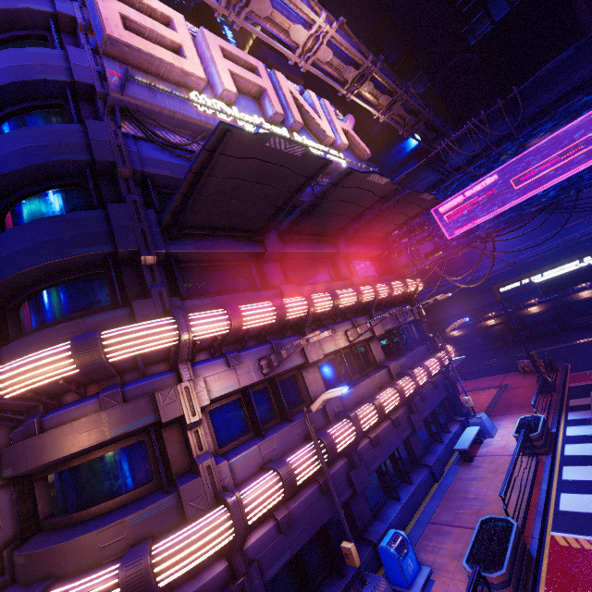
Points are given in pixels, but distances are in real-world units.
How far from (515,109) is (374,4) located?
2763 inches

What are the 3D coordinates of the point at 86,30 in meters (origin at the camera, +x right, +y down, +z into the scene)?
(-7.30, -9.27, 10.31)

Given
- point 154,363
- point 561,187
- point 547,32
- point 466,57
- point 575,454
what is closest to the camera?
point 154,363

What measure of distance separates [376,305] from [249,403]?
9598mm

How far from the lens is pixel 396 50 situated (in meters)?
65.2

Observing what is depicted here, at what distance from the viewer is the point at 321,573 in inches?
358

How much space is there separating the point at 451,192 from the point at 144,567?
79.2 feet

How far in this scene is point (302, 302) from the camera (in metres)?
11.0

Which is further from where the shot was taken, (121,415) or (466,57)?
(466,57)

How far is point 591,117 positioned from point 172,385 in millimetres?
24119

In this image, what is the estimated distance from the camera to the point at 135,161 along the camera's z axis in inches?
378

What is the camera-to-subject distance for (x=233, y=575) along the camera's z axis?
6.93 metres

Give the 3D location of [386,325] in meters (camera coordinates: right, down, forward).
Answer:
(4.84, 1.56, 15.88)

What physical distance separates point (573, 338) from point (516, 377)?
469 inches

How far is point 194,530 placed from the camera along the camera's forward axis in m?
6.33

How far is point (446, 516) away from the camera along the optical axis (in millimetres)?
10961

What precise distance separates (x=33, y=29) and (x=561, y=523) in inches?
924

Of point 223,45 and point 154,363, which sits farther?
point 223,45

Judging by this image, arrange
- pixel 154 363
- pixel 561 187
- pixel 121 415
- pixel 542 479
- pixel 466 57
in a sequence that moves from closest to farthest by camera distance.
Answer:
pixel 121 415, pixel 154 363, pixel 542 479, pixel 561 187, pixel 466 57

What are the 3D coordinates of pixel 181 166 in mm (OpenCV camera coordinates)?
(-4230, -4778, 10961)

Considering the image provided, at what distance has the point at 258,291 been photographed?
1100 cm

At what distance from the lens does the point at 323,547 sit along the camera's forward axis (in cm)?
931

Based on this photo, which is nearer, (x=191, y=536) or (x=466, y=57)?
(x=191, y=536)
